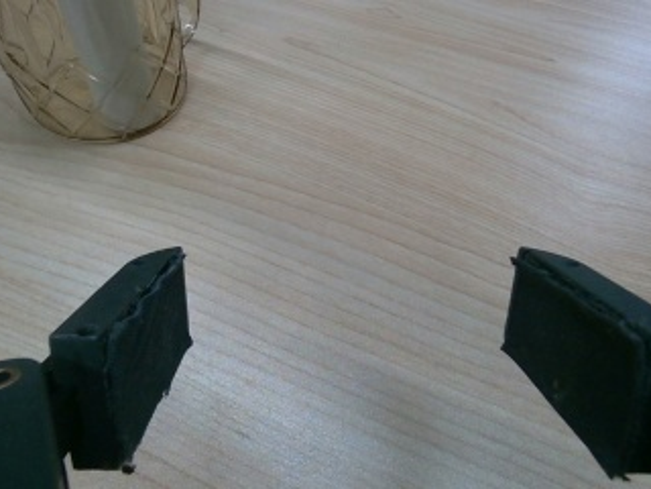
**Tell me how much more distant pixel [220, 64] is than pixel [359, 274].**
~6.5 centimeters.

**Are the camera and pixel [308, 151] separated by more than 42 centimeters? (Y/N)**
N.

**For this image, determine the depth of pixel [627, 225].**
~18.7 centimeters.

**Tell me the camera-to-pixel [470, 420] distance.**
~13.4 centimeters.

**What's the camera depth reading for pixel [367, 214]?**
~17.6 centimeters.

